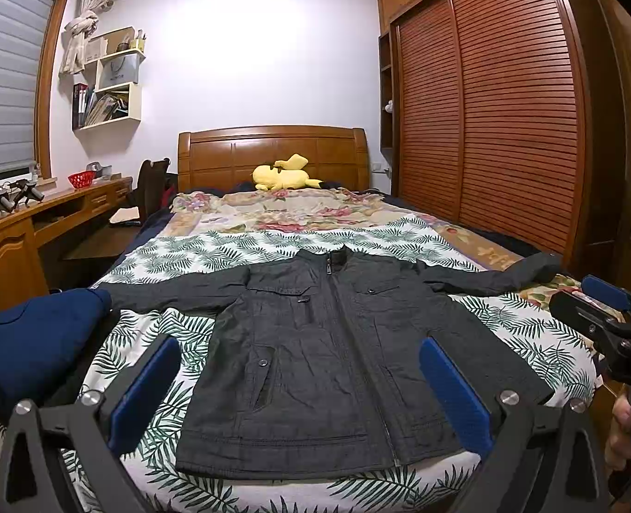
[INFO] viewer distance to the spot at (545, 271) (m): 0.591
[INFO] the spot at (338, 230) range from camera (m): 1.189
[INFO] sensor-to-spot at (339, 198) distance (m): 1.827
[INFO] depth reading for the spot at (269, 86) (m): 1.917
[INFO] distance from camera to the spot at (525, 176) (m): 0.858
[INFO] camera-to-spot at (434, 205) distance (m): 1.535
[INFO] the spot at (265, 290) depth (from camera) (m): 0.659
